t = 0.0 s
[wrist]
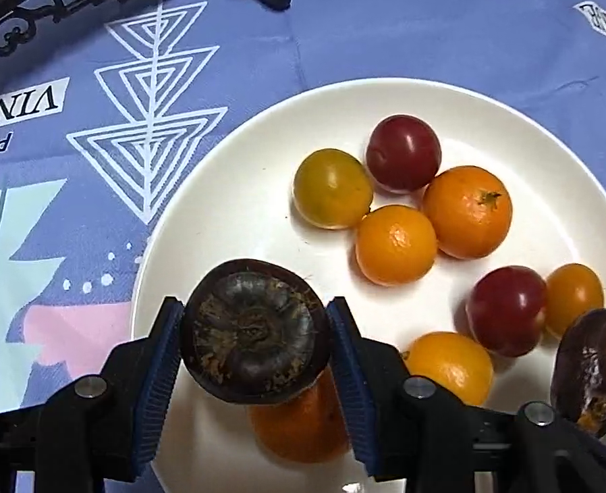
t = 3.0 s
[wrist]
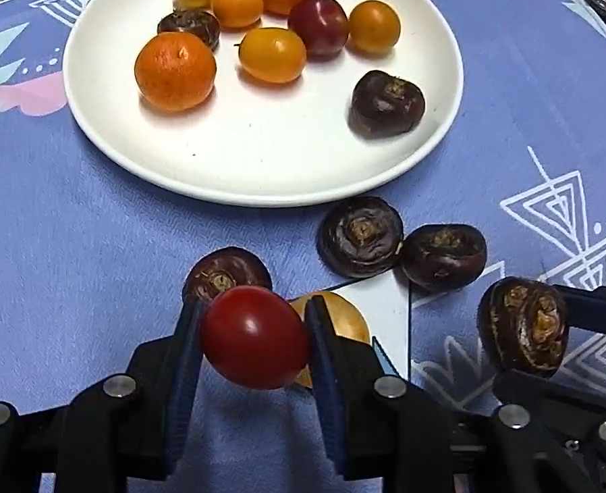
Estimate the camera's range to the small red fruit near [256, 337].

approx. 4.0 in

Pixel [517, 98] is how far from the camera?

approx. 10.6 in

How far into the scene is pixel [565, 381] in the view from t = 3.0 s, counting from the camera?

approx. 7.8 in

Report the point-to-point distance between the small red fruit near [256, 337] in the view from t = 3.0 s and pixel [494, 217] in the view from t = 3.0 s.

approx. 7.3 in

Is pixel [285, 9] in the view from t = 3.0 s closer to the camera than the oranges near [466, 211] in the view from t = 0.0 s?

no

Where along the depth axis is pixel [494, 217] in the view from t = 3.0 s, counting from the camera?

approx. 9.2 in

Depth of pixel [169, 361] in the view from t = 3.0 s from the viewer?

approx. 3.5 in

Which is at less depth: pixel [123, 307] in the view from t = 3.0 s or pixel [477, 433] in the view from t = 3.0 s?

pixel [477, 433] in the view from t = 3.0 s

